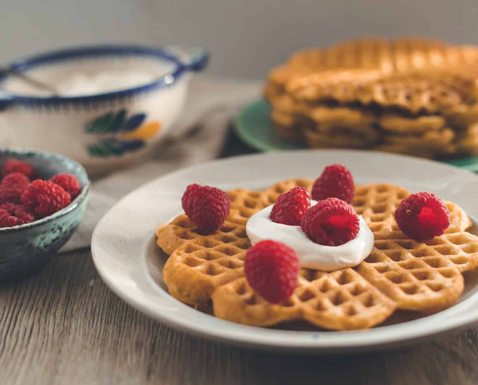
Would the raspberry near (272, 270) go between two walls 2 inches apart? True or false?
True.
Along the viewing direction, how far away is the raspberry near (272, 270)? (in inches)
13.6 inches.
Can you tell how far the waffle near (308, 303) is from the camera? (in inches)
13.8 inches.
